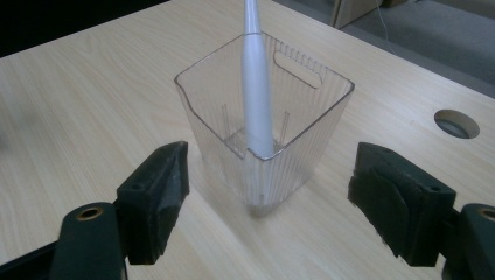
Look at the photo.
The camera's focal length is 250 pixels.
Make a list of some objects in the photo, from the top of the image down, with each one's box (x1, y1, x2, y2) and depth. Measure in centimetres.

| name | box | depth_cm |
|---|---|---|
| white electric toothbrush | [242, 0, 273, 158] | 20.8 |
| clear plastic bin | [175, 34, 354, 216] | 22.0 |

